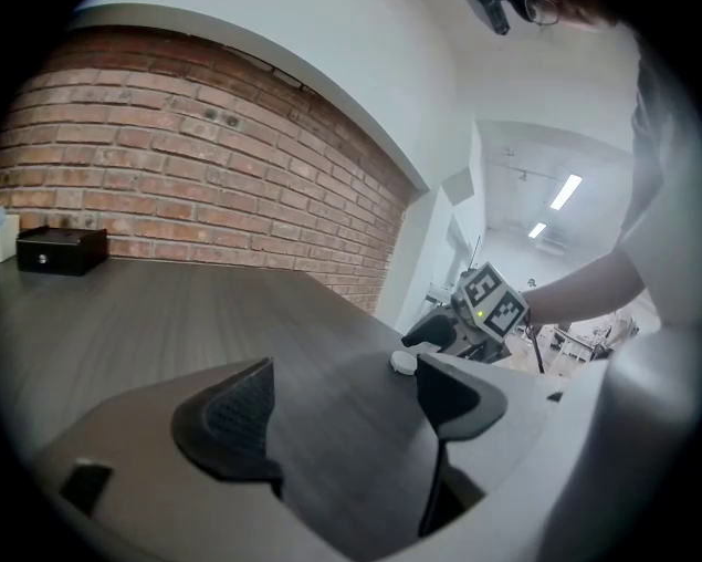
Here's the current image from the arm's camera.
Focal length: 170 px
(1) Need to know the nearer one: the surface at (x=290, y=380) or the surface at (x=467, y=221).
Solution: the surface at (x=290, y=380)
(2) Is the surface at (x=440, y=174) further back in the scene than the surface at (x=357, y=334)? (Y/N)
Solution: Y
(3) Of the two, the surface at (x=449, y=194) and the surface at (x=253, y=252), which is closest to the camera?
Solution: the surface at (x=253, y=252)
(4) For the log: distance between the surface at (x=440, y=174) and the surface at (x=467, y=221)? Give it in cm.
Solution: 140.0 centimetres
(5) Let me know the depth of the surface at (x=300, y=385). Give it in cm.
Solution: 17.9 centimetres
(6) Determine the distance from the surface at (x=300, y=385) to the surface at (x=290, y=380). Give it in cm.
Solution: 1.4 centimetres
